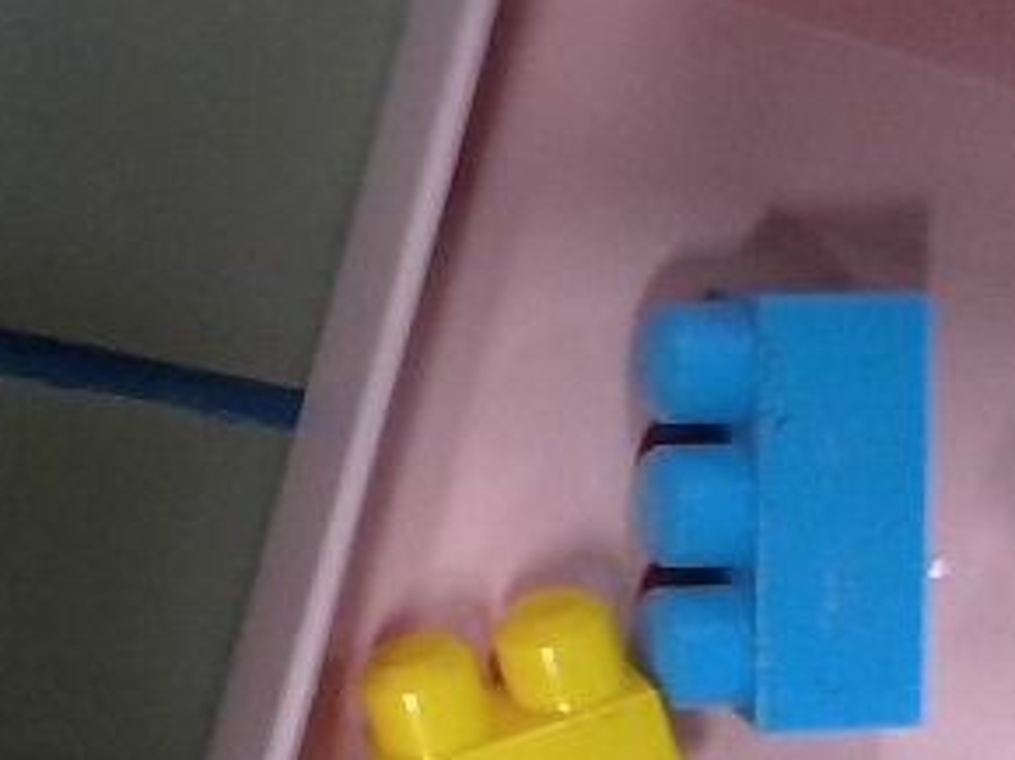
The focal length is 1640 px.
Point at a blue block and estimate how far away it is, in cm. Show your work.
Pixel: (799, 502)
Opposite edges: (780, 295), (780, 730)
Apparent span = 730 - 295 = 435 px
True span ≈ 9.4 cm
Depth = focal length × true span / apparent span = 1640 × 9.4 / 435 = 35.4 cm
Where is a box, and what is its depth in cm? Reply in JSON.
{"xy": [740, 43], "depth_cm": 36.0}
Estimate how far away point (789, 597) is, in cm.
34.8
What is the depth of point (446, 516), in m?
0.371
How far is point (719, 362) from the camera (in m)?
0.346
